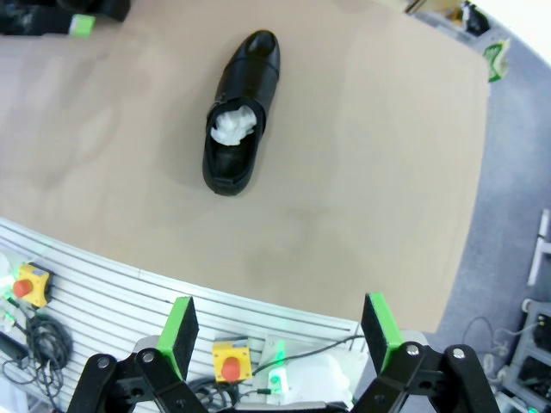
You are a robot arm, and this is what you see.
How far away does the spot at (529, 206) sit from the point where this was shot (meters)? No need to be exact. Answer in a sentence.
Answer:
Seen from the camera, the spot at (529, 206) lies at a depth of 1.54 m.
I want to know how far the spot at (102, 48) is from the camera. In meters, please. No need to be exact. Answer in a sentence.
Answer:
Judging by eye, the spot at (102, 48) is 0.45 m from the camera.
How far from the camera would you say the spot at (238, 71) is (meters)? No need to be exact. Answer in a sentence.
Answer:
Judging by eye, the spot at (238, 71) is 0.42 m from the camera.
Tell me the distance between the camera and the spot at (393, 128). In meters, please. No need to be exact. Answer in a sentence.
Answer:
Judging by eye, the spot at (393, 128) is 0.50 m from the camera.
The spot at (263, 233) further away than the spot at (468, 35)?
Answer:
No.
